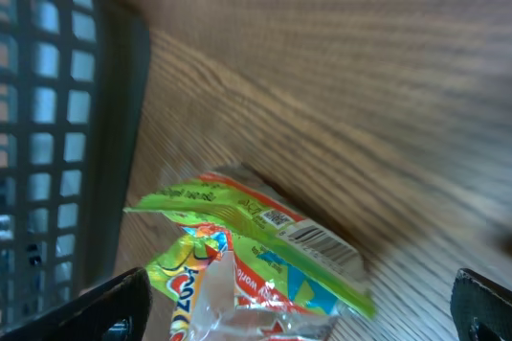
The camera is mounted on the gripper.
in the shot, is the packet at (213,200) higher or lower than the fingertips Higher
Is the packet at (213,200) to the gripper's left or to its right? Left
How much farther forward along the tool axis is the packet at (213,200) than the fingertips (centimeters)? About 5.8cm
